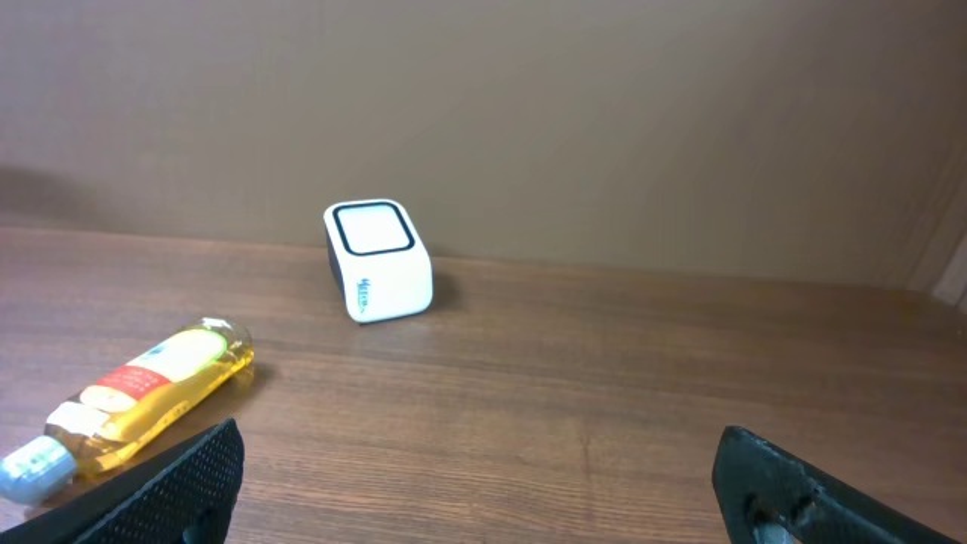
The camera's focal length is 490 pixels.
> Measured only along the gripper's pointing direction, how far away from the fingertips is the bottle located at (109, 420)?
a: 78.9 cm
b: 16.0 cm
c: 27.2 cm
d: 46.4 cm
b
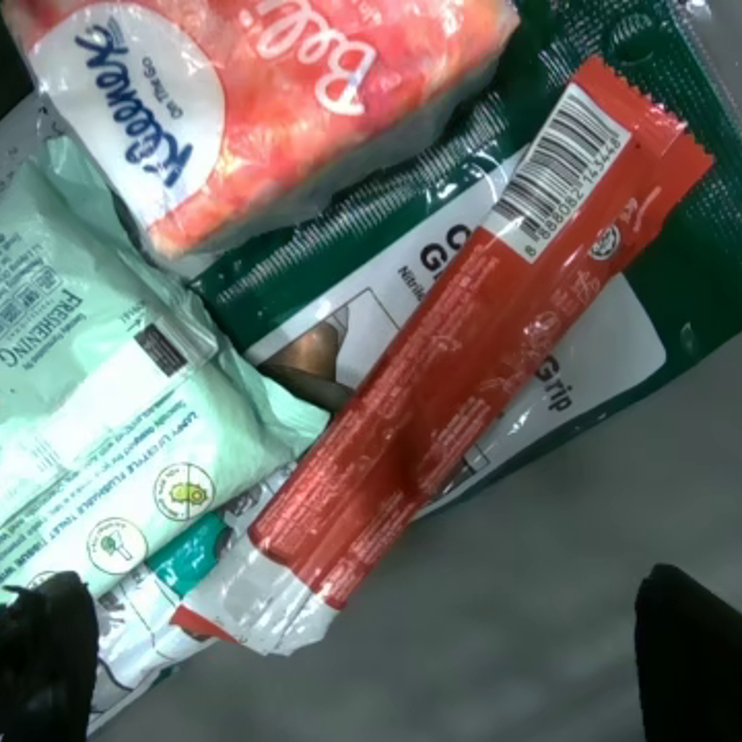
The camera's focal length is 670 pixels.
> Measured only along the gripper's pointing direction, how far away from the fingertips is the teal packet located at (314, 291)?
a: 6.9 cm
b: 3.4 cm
a
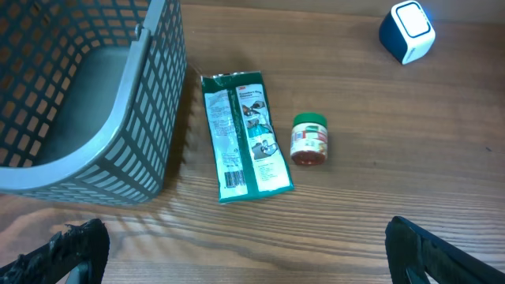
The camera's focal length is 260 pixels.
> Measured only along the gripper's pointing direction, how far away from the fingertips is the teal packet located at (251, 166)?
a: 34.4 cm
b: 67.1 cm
a
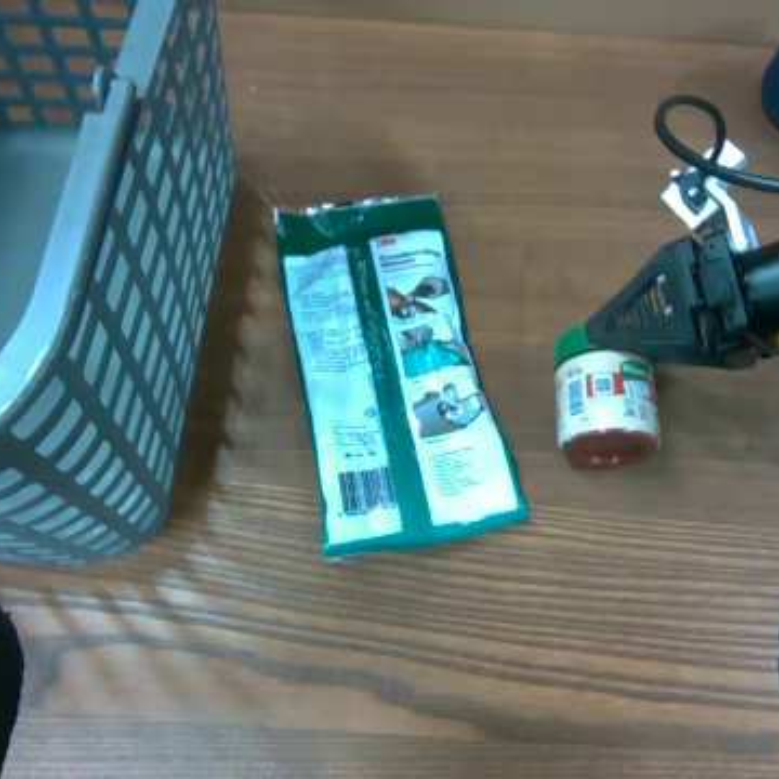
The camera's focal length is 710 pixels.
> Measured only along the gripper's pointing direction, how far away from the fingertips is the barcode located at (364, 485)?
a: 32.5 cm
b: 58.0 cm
a
